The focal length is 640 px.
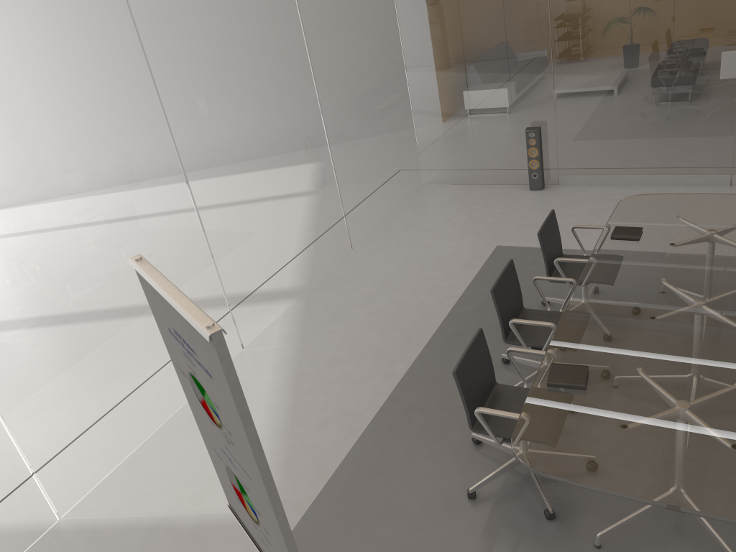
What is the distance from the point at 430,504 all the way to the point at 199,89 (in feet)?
10.9

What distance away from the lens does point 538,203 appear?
692cm

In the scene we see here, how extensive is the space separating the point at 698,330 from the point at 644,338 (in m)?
0.27

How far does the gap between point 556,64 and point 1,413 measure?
5873mm

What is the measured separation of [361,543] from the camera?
3413 millimetres

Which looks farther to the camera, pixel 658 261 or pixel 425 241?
pixel 425 241

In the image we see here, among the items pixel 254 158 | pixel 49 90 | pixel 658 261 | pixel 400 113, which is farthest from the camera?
pixel 400 113

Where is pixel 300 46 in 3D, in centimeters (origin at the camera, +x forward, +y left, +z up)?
(575, 61, 207)

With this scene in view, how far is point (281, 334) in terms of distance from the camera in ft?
18.1

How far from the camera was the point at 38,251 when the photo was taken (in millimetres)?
3753

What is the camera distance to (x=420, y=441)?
13.2 ft

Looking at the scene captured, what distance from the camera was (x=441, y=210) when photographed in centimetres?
726

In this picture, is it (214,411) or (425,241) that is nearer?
(214,411)

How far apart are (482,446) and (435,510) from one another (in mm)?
548

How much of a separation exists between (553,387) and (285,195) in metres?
3.33

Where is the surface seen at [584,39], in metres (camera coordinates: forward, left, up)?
(6.41, -2.18, 2.38)

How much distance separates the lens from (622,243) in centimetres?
429

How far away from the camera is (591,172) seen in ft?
23.1

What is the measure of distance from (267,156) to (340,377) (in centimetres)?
203

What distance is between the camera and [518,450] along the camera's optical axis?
281 cm

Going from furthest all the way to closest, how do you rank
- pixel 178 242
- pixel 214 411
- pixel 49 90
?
1. pixel 178 242
2. pixel 49 90
3. pixel 214 411

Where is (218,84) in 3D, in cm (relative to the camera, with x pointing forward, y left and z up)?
(491, 115, 148)

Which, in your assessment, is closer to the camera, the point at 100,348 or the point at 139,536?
the point at 139,536
